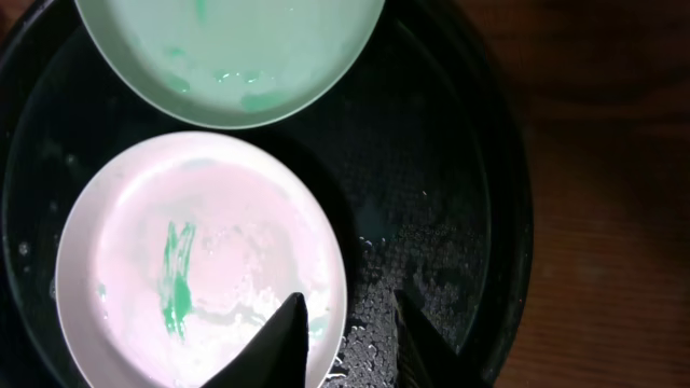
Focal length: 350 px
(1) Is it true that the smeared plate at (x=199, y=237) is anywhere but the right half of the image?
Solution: yes
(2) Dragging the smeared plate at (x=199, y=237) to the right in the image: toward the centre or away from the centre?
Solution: toward the centre
